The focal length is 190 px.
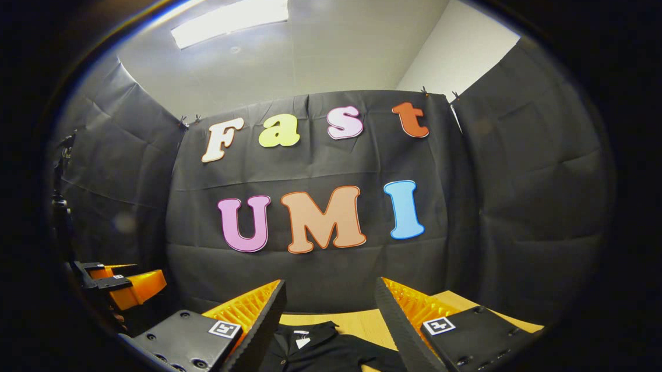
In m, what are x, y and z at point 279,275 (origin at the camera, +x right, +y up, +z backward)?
(-0.223, -0.432, -0.720)

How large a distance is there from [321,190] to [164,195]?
0.967 m

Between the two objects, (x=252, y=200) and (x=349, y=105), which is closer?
(x=252, y=200)

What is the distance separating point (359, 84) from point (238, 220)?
86.33 inches

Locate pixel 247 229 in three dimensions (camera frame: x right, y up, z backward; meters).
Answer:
(-0.385, -0.218, -0.802)

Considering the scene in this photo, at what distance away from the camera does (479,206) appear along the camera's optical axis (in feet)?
2.672

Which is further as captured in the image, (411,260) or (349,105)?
(349,105)

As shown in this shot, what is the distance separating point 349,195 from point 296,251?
35.4 centimetres

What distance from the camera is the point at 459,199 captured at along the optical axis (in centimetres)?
82.2

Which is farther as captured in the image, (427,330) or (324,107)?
(324,107)

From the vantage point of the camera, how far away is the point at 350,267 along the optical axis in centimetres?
72.6

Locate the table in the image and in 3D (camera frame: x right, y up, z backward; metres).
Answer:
(364, 321), at (0.135, -0.569, -0.540)

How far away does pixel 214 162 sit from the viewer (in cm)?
94.2

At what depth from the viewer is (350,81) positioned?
79.30 inches

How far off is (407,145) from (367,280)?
76.3 centimetres

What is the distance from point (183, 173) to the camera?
0.931m

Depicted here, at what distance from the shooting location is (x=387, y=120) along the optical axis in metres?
0.998

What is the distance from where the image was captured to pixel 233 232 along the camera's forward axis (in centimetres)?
79.8
